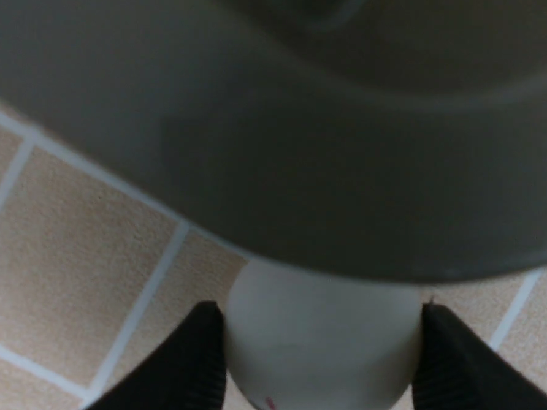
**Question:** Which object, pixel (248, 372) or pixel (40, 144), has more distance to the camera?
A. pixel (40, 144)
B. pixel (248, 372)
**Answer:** A. pixel (40, 144)

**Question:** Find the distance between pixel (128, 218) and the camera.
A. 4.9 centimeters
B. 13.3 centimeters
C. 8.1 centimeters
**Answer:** B. 13.3 centimeters

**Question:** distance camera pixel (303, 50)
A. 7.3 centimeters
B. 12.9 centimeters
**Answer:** B. 12.9 centimeters

